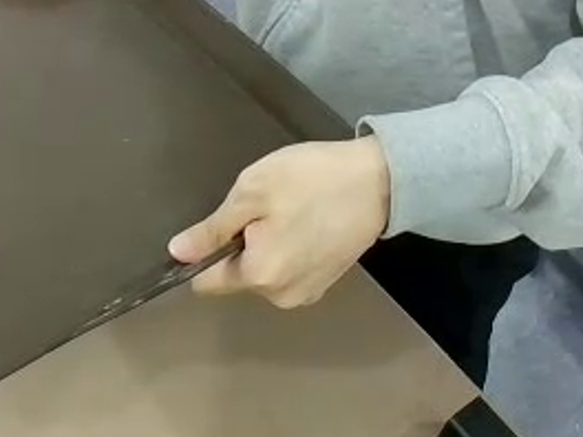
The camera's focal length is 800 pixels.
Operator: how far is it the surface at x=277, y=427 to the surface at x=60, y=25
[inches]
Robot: 14.0 inches
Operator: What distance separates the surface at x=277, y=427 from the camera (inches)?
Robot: 22.5 inches
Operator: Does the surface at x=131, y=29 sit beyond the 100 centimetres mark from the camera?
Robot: no
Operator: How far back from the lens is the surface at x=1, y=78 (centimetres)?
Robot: 56.0 centimetres
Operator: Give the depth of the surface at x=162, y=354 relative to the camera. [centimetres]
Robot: 61.4 centimetres
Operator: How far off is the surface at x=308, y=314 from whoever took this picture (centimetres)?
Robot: 62.8 centimetres
